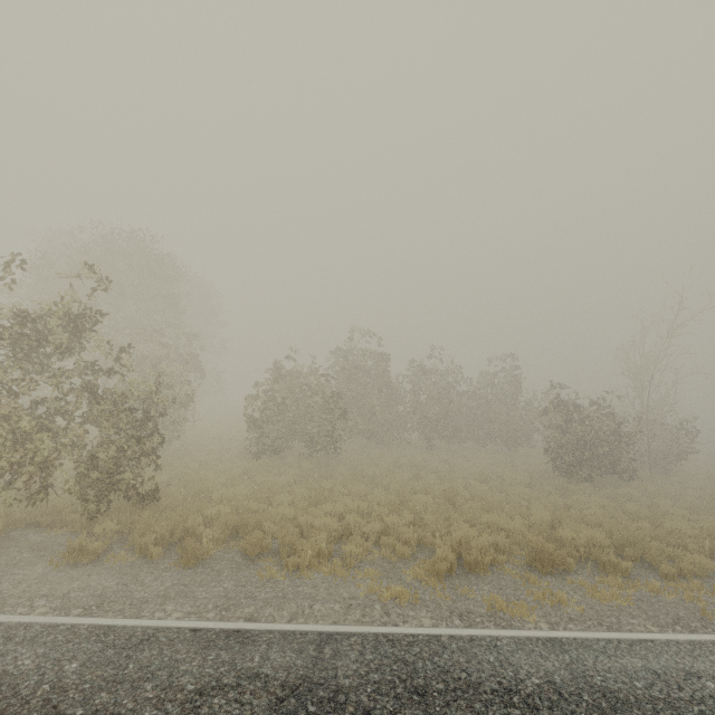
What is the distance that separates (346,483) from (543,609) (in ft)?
24.8

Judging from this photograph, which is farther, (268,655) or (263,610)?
(263,610)

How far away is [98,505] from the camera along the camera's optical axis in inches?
321

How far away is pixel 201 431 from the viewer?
22.6 metres

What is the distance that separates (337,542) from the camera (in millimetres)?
8875

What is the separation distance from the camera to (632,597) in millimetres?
7215

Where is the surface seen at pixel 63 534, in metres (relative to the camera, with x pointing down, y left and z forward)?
(3.97, 6.61, 8.02)

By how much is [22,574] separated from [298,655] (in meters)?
5.42

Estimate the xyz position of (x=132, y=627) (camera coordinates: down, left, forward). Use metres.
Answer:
(3.76, 3.14, 4.98)

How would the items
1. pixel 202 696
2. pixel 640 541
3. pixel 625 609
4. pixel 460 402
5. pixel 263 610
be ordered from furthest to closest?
pixel 460 402 > pixel 640 541 > pixel 625 609 > pixel 263 610 > pixel 202 696

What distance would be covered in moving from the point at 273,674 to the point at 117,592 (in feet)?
11.4

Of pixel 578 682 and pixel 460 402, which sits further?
pixel 460 402

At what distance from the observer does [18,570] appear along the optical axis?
6.45m

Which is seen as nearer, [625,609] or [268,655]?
[268,655]

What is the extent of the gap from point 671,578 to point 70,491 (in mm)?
13498

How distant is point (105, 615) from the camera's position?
538 centimetres

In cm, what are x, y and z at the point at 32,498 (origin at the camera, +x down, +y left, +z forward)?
(307, 705, 777)

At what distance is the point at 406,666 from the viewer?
15.1 feet

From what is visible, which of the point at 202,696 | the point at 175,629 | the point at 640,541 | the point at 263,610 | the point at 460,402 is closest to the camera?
the point at 202,696

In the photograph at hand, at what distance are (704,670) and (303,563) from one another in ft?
21.0

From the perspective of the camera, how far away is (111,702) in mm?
3744

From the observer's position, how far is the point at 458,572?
7672 mm

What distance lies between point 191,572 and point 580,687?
21.0ft
